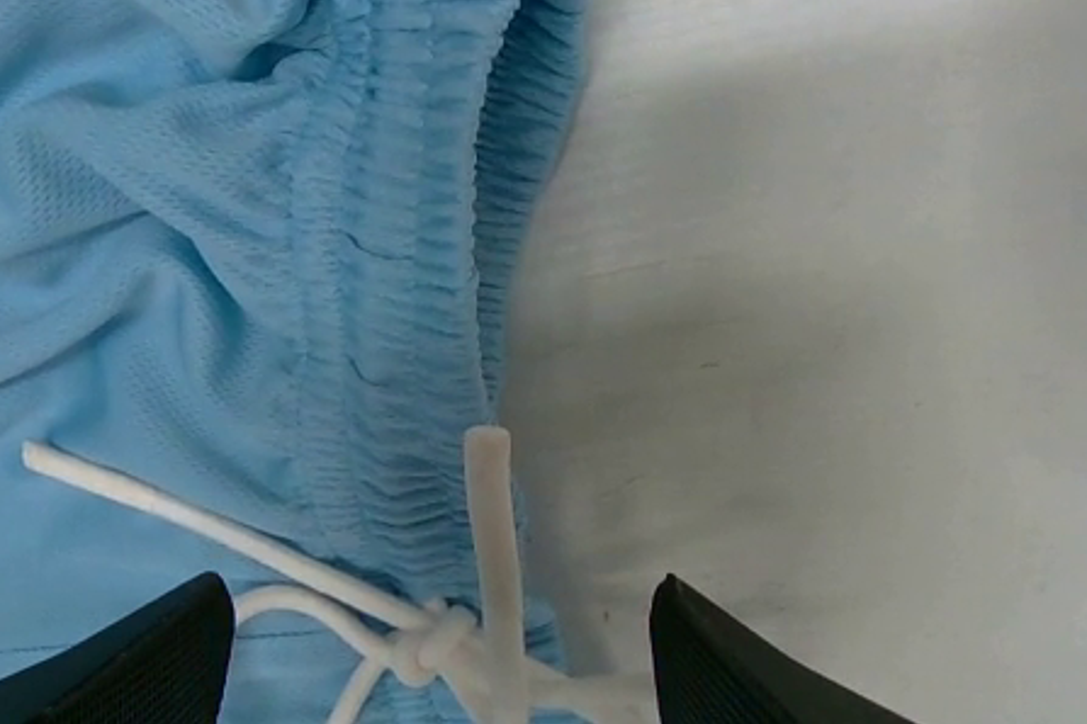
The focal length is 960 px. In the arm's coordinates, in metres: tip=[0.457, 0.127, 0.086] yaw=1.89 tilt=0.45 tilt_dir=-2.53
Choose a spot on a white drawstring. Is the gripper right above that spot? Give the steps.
White drawstring: pixel (436, 640)
Spot straight below the gripper: (474, 485)
Error right in the picture ≈ -0.010 m
Error up in the picture ≈ -0.042 m
Picture right, in the arm's axes = (cos(yaw), sin(yaw)) = (cos(1.89), sin(1.89)) = (-0.314, 0.949)
Picture up, in the arm's axes = (-sin(yaw), cos(yaw)) = (-0.949, -0.314)
Move = error right · picture right + error up · picture up = -0.010 · (-0.314, 0.949) + (-0.042) · (-0.949, -0.314) = (0.043, 0.004) m
New position = tip + move = (0.457, 0.127) + (0.043, 0.004) = (0.500, 0.131) m
Distance to move = √(0.043² + 0.004²) = 0.043 m
Lined up (within 0.02 m)? 0.043 ≥ 0.02, so no
